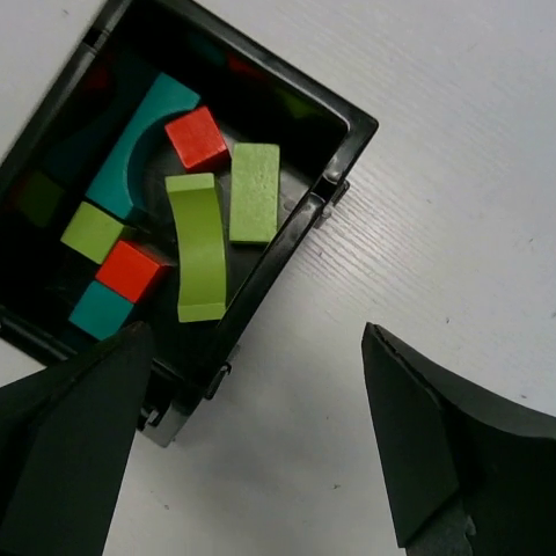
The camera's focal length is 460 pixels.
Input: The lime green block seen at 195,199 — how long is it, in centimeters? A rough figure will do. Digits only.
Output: 7
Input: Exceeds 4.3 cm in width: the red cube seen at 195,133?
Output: no
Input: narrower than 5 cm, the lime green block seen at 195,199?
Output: yes
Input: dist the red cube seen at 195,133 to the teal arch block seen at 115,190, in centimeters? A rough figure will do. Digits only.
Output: 5
